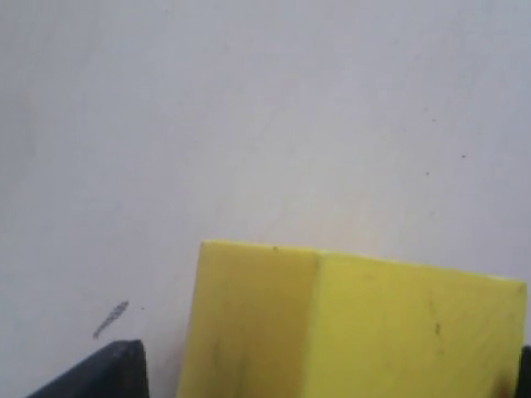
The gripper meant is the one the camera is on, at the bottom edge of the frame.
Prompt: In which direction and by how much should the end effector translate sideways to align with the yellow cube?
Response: 0.1 centimetres right

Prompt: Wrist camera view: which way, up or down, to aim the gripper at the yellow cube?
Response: up

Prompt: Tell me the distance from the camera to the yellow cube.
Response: about 9.1 centimetres

